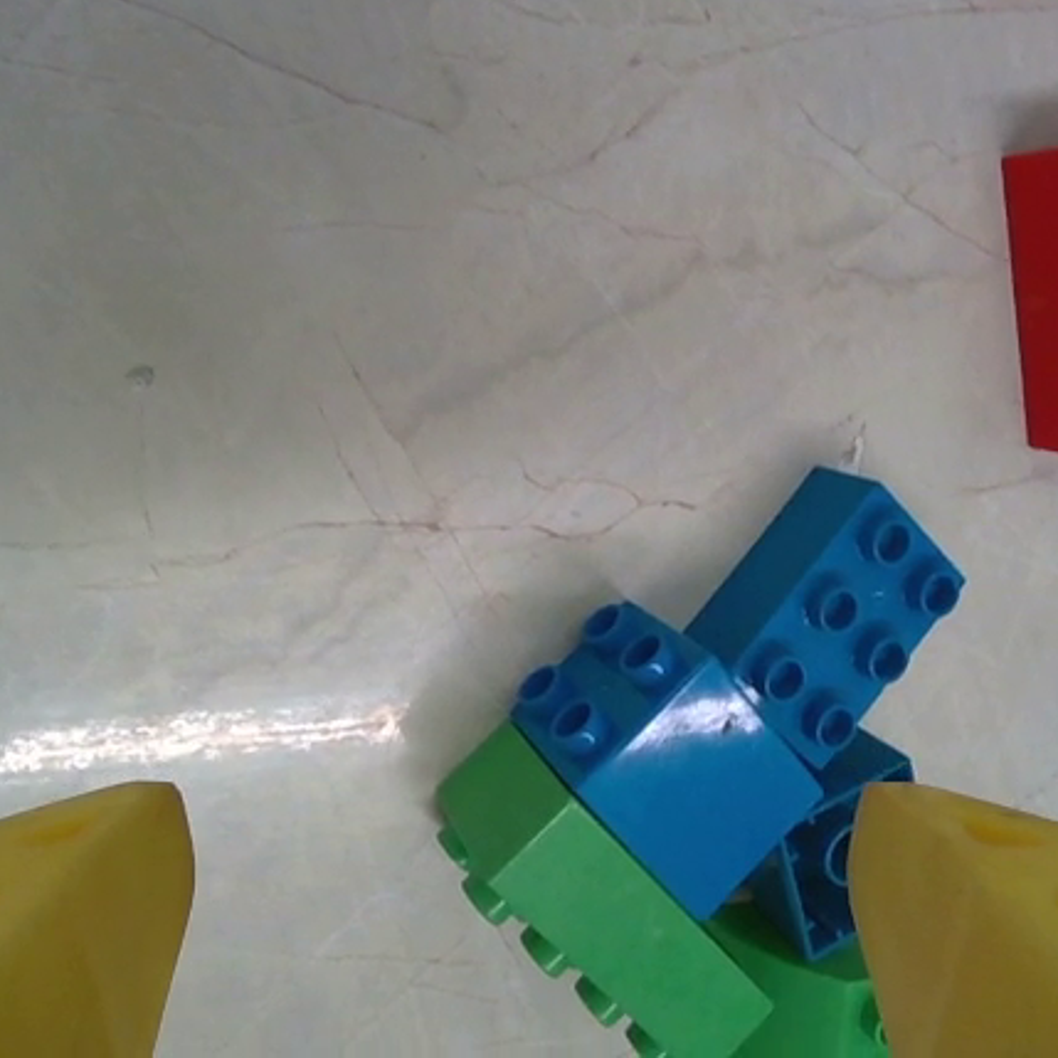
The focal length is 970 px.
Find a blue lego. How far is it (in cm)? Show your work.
Position in the image: (639, 718)
Edges: (573, 651), (767, 854)
Apparent size = sqrt((767 - 573)^2 + (854 - 651)^2) = 281 px
Real size ≈ 4.8 cm
Distance = focal length * real size / apparent size = 970 * 4.8 / 281 = 16.6 cm
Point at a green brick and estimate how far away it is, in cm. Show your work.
Position in the image: (541, 861)
Edges: (538, 963), (640, 866)
Apparent size = sqrt((640 - 538)^2 + (963 - 866)^2) = 141 px
Real size ≈ 2.4 cm
Distance = focal length * real size / apparent size = 970 * 2.4 / 141 = 16.5 cm
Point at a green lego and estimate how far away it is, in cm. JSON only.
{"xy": [827, 1009], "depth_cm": 18.4}
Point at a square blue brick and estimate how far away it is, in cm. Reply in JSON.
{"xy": [800, 886], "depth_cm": 18.8}
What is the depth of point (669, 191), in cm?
17.6
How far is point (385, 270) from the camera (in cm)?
16.1
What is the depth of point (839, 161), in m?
0.187
